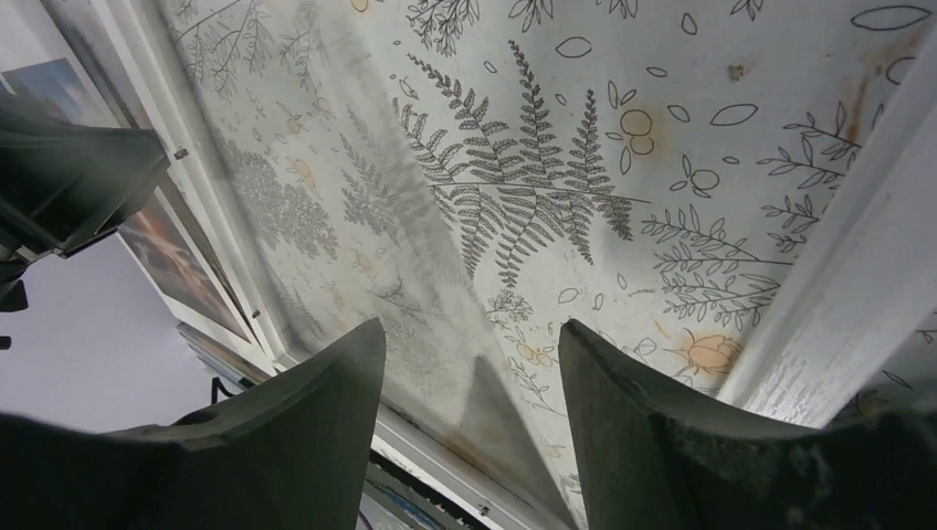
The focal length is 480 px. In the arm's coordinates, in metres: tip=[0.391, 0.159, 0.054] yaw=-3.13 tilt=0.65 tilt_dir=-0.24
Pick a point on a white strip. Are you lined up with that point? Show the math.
White strip: pixel (856, 295)
Going straight down, the gripper lands at: (549, 248)
Error right in the picture ≈ 0.087 m
Error up in the picture ≈ 0.026 m, after correcting for the viewing angle (in raw pixels, the point is below the landing spot)
Picture right, in the arm's axes = (cos(yaw), sin(yaw)) = (cos(-3.13), sin(-3.13)) = (-1.000, -0.012)
Picture up, in the arm's axes = (-sin(yaw), cos(yaw)) = (0.012, -1.000)
Move = error right · picture right + error up · picture up = 0.087 · (-1.000, -0.012) + 0.026 · (0.012, -1.000) = (-0.087, -0.027) m
New position = tip + move = (0.391, 0.159) + (-0.087, -0.027) = (0.304, 0.132) m
Length of the move = √((-0.087)² + (-0.027)²) = 0.091 m
Lined up (within 0.02 m)? 0.091 ≥ 0.02, so no
